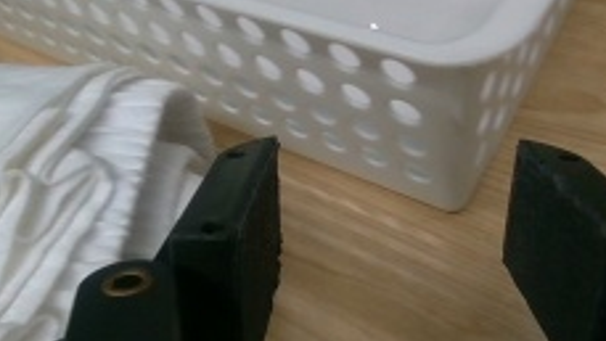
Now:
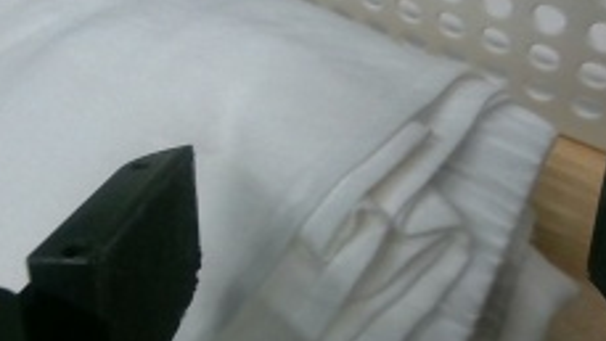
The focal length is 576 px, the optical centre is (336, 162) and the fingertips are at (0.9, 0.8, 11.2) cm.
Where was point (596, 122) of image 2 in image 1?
[386, 170]
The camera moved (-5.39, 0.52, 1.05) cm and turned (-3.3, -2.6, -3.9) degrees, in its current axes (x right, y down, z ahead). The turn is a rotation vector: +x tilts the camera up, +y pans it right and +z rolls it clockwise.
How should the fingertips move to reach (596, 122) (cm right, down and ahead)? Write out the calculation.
In image 1: (386, 170)
Lens distortion: small
With the camera's turn undone = (386, 170) rotated by (3.3, 2.6, 3.9) degrees = (413, 141)
Parallax in x = 413 - 596 = -183 px
Pixels from centre = 413 - 336 = 77 px
Depth = (focal length · move right - pixels from centre · move ahead) / parallax = (576 · (-5.39) - 77 · 1.05) / (-183) = (-3104.64 - 80.85) / (-183) = -3185.49 / (-183) = 17.4 cm
Right of the camera = (x - centre x) · depth / focal length = (596 - 336) · 17.4 / 576 = 7.9 cm
Down from the camera = (y - centre y) · depth / focal length = (122 - 162) · 17.4 / 576 = -1.2 cm
From the fingertips = (right, down, depth) - fingertips = (7.9, -1.2, 17.4) - (0.9, 0.8, 11.2) = (7.0, -2.0, 6.2) cm
If I closed now, would that point be between the fingertips? no
